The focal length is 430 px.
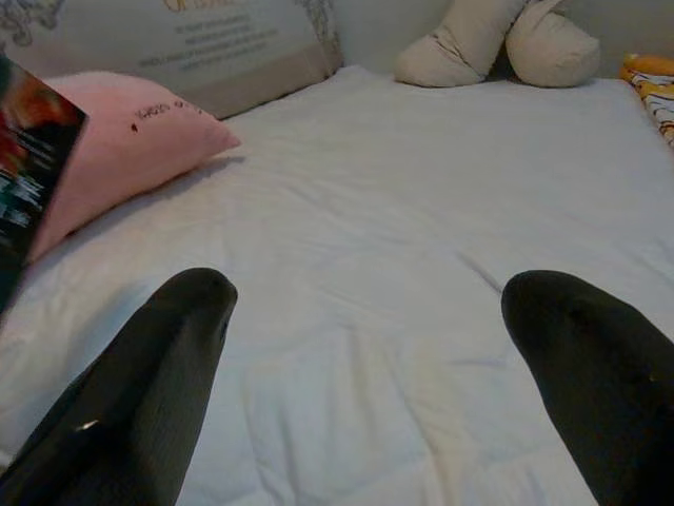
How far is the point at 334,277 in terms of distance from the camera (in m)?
0.401

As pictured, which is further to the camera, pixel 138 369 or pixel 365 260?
pixel 365 260

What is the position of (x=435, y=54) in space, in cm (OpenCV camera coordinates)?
(24.2, -47.7, 104.2)

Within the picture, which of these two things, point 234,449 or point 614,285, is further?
point 614,285

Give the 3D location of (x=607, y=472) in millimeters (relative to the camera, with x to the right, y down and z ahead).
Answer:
(45, 37, 72)

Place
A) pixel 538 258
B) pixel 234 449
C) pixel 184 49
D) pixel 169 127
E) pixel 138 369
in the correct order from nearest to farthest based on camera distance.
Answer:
pixel 138 369 → pixel 234 449 → pixel 538 258 → pixel 169 127 → pixel 184 49

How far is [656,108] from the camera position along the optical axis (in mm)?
763

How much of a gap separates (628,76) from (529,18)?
264 mm

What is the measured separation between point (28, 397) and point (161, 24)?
0.710m

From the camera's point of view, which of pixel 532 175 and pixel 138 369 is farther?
pixel 532 175

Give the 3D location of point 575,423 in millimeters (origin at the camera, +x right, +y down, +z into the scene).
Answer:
(44, 32, 79)

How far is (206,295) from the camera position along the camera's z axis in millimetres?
90

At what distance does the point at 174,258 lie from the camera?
444mm

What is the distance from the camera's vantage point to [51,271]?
17.14 inches

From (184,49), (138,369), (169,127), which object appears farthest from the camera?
(184,49)

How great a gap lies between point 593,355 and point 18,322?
1.478 feet

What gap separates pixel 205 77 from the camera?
2.812ft

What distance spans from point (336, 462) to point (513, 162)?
51.1 cm

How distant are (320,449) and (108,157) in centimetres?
41.2

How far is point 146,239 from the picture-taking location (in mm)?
478

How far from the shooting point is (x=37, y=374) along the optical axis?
33.7 centimetres

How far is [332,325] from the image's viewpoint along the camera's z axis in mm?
347

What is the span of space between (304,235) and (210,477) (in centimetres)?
26.2
